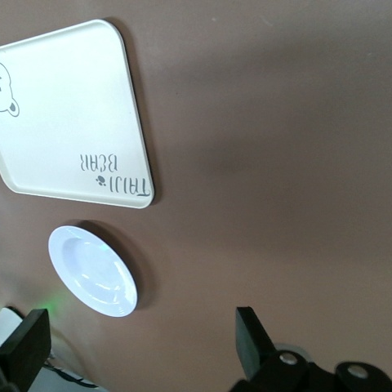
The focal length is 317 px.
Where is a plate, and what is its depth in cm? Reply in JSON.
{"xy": [93, 271], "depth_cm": 65.8}
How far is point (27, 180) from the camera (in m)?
0.64
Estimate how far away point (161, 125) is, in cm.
42.1
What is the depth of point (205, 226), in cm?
46.3
